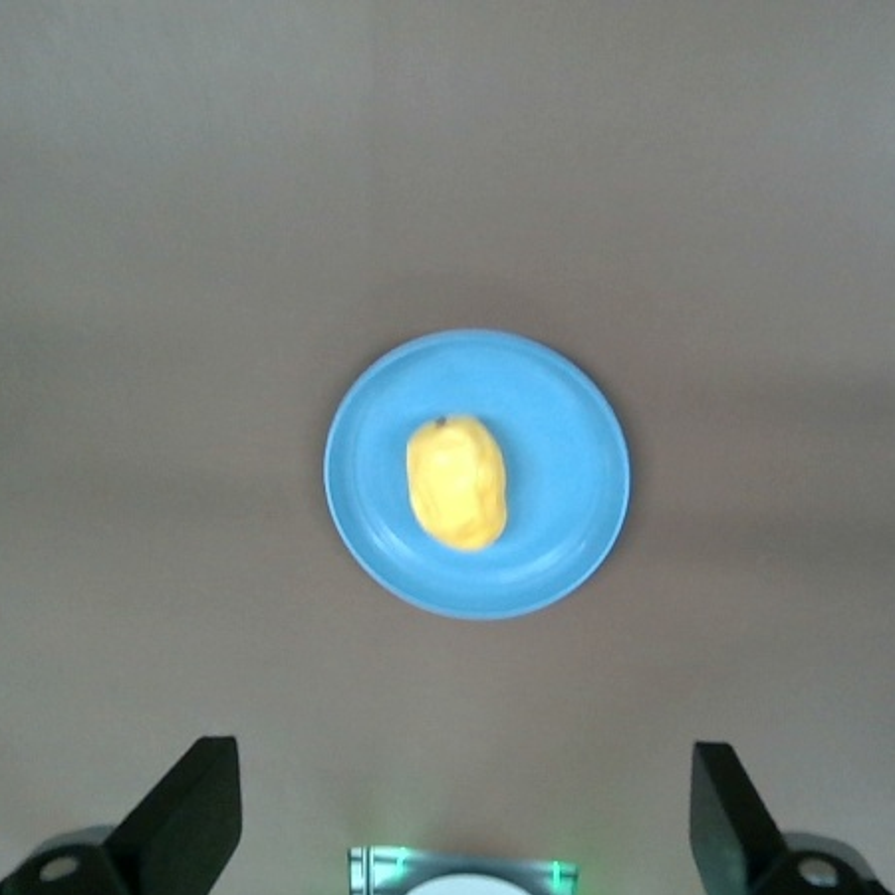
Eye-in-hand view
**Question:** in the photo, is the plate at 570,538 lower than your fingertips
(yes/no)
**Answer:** No

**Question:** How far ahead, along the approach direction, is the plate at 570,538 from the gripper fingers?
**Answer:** 360 millimetres

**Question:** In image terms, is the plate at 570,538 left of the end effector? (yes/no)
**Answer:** No

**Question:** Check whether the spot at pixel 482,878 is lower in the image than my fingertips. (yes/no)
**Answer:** Yes

